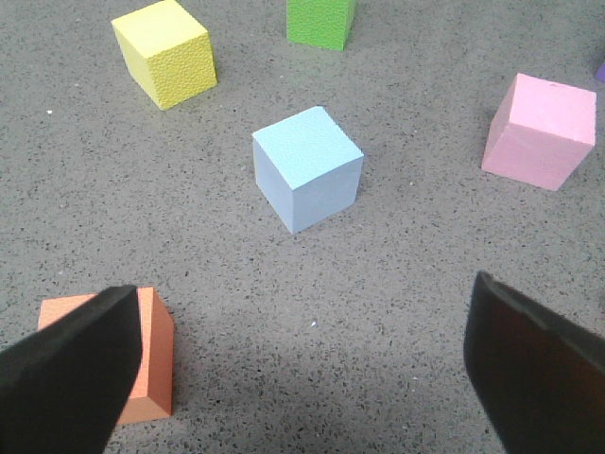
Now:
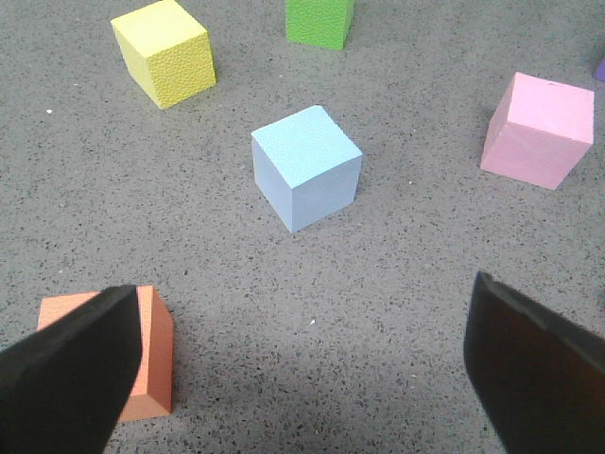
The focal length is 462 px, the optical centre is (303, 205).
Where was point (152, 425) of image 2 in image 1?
[152, 427]
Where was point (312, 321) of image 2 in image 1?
[313, 322]
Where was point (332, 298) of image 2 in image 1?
[333, 300]
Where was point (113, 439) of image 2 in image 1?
[113, 441]
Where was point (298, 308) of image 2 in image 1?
[299, 310]
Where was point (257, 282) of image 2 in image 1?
[258, 283]
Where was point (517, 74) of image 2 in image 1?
[519, 74]
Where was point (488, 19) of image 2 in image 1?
[489, 19]
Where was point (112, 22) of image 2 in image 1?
[113, 22]
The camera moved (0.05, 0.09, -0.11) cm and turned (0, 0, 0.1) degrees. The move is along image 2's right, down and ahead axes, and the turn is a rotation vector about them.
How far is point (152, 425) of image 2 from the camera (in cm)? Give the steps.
Same point in image 1: (152, 427)
Lens distortion: small
Corrected for the turn = (152, 427) rotated by (0, 0, -0.1) degrees = (152, 427)
Disparity in y = 427 − 425 = 2 px, too small to triangulate
Depth ≈ 28.2 cm
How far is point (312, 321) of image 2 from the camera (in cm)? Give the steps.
Same point in image 1: (313, 322)
Lens distortion: small
Corrected for the turn = (313, 322) rotated by (0, 0, -0.1) degrees = (313, 322)
Disparity in x = 313 − 312 = 1 px, too small to triangulate
Depth ≈ 32.1 cm
